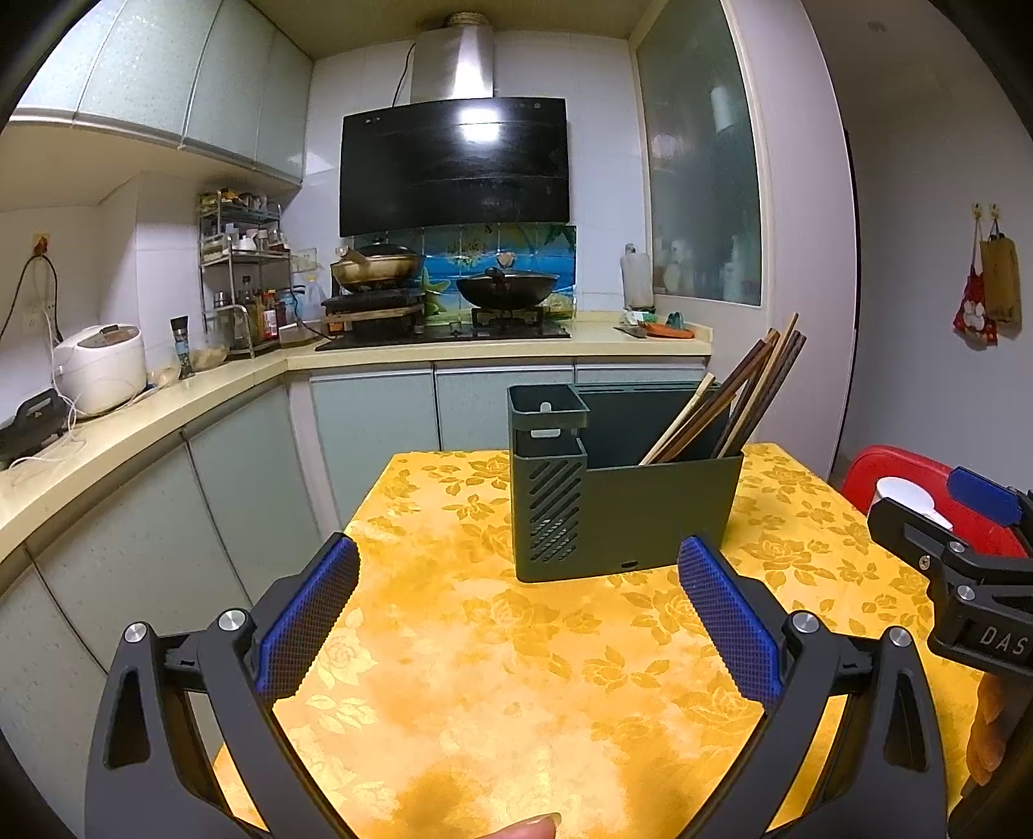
How long do you think the wok at 496,290 is?
a) 285 mm
b) 430 mm
c) 648 mm

a

dist the shiny yellow cloth at 468,700 to the dark green utensil holder at 589,511?
a) 177 mm
b) 520 mm
c) 304 mm

a

Camera distance of the dark green utensil holder?
a) 320 mm
b) 170 mm

a

I'm trying to figure out if the wok at 496,290 or the shiny yellow cloth is closer to the camera. Which?
a) the wok
b) the shiny yellow cloth

b

